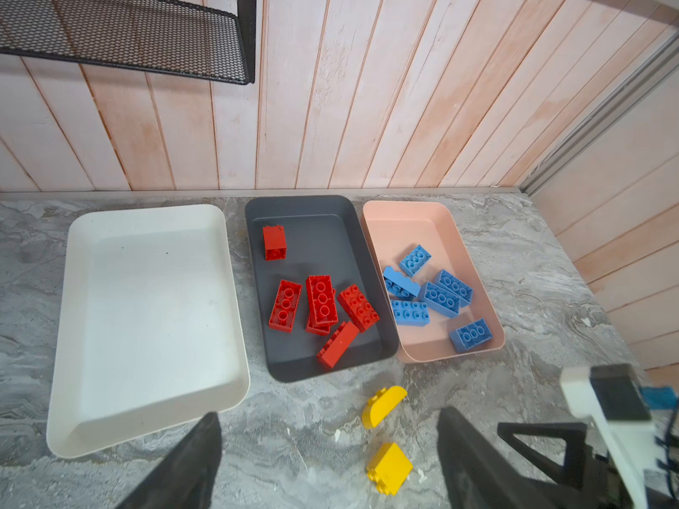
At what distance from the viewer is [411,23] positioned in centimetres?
40.0

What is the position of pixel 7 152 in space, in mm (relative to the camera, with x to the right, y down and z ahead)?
(-447, -129, 370)

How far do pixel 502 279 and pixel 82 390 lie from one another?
0.672 m

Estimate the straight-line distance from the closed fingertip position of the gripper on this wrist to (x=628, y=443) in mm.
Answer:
259

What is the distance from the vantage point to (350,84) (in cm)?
44.0

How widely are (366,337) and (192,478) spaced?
373mm

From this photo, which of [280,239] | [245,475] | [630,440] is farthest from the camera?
[280,239]

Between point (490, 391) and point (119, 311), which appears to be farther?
point (490, 391)

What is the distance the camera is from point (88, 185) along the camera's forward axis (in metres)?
0.440

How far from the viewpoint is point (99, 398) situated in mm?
305

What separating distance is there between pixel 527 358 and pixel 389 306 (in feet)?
0.908

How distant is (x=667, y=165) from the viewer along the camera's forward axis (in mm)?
568

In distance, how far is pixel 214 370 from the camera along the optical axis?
350mm

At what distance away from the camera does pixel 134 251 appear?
39.5cm

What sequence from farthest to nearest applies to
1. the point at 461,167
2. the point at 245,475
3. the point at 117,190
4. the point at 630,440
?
the point at 461,167 > the point at 117,190 > the point at 245,475 > the point at 630,440

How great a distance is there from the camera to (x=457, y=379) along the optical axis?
1.445 feet

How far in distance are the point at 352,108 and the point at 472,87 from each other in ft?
0.714

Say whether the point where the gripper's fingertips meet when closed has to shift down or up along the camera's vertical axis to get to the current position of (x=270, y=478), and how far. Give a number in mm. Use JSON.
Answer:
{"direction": "down", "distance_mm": 185}

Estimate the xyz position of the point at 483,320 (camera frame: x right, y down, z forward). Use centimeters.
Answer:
(23.6, 10.3, 47.7)

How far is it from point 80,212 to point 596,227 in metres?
1.001

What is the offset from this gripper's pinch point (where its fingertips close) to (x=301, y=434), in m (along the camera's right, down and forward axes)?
(-0.044, 0.155, 0.252)

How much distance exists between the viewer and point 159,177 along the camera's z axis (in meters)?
0.466

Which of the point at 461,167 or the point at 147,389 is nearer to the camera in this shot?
the point at 147,389

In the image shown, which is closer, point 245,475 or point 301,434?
point 245,475

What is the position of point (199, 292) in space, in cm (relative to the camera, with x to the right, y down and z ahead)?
(-19.7, 5.0, 39.2)

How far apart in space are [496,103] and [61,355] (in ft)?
2.419

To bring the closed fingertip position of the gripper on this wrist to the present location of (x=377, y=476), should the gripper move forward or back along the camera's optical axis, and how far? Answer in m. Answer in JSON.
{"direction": "forward", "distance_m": 0.228}
